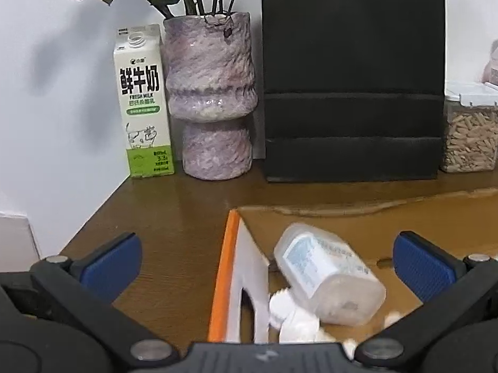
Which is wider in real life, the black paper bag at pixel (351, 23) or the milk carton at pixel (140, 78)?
The black paper bag.
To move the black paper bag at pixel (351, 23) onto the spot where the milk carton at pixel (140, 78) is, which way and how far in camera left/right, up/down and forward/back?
Left: 311 millimetres, down: 67 millimetres, forward: 58 millimetres.
